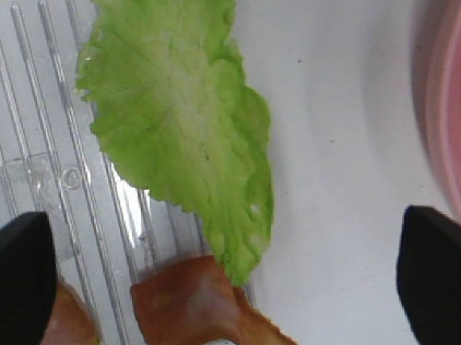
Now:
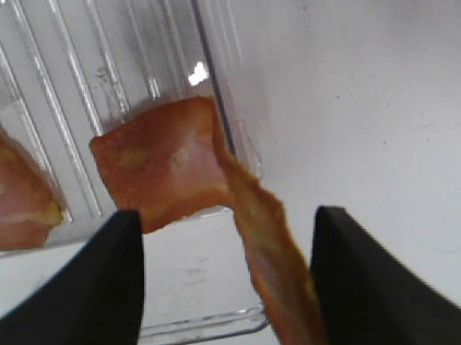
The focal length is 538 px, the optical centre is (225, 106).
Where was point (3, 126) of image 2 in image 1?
[63, 274]
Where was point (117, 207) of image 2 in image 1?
[145, 341]
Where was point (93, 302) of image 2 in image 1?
on the gripper
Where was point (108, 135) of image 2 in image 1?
[144, 284]
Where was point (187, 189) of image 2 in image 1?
[199, 325]
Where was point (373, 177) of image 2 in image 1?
[337, 317]
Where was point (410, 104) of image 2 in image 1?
[362, 262]
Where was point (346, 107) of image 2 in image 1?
[317, 264]
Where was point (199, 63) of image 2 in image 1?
hidden
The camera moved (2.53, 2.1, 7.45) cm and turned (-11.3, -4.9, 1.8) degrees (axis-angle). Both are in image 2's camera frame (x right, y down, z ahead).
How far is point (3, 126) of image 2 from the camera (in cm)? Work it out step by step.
Same point in image 1: (63, 274)
Lens distortion: small
Without the rotation = (63, 274) rotated by (11.3, 4.9, -1.8) degrees = (121, 165)
Parallax in x = 121 - 3 = 118 px
Pixels from centre = 121 - 225 = -104 px
Depth = (focal length · move right - pixels from centre · move ahead) / parallax = (538 · 2.53 - (-104) · 7.45) / 118 = (1361.14 - (-774.8)) / 118 = 2135.94 / 118 = 18.1 cm
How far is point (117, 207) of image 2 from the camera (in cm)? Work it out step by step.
Same point in image 1: (145, 341)
Lens distortion: small
Without the rotation = (145, 341) rotated by (11.3, 4.9, -1.8) degrees = (200, 223)
Parallax in x = 200 - 117 = 83 px
Pixels from centre = 200 - 225 = -25 px
Depth = (focal length · move right - pixels from centre · move ahead) / parallax = (538 · 2.53 - (-25) · 7.45) / 83 = (1361.14 - (-186.25)) / 83 = 1547.39 / 83 = 18.6 cm
